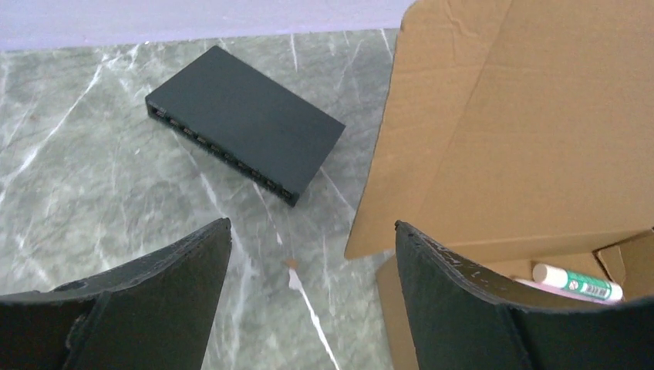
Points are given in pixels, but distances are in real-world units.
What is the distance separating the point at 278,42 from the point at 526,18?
31.3 cm

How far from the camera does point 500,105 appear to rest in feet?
0.597

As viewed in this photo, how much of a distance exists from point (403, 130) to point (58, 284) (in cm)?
24.7

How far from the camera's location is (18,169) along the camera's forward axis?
0.819 feet

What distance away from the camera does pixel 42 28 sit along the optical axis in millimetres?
293

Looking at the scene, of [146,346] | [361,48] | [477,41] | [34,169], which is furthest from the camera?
[361,48]

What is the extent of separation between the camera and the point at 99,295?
0.066m

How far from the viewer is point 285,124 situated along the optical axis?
12.52 inches

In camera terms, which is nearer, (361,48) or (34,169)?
(34,169)

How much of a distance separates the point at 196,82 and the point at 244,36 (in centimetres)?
12.0

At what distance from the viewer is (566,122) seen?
20.1 cm

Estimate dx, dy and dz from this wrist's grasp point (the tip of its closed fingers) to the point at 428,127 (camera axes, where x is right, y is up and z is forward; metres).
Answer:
(0.059, 0.048, 0.023)

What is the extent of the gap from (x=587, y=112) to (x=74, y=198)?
35.9 cm

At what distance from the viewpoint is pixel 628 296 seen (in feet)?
1.083

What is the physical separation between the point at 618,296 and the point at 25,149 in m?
0.539

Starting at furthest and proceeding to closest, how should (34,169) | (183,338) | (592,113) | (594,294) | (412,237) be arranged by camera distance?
(594,294)
(34,169)
(592,113)
(412,237)
(183,338)

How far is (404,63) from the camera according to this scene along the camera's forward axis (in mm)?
144

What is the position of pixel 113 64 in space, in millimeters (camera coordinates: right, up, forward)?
(-206, 119, 320)

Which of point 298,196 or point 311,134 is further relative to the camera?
point 311,134

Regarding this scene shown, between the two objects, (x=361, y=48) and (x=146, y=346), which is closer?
(x=146, y=346)

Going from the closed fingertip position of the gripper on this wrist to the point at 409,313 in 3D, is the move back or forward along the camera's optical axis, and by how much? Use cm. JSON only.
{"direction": "back", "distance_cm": 3.0}

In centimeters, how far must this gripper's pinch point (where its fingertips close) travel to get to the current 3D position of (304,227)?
15.4

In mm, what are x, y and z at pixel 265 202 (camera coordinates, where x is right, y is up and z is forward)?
(-55, -14, 301)

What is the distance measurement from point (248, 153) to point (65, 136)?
15.0cm

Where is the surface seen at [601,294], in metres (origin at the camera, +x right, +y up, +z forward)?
(0.258, -0.101, 0.307)

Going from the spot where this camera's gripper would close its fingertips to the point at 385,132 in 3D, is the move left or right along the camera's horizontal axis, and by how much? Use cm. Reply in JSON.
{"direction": "right", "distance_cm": 3.5}

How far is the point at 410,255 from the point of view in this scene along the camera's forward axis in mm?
120
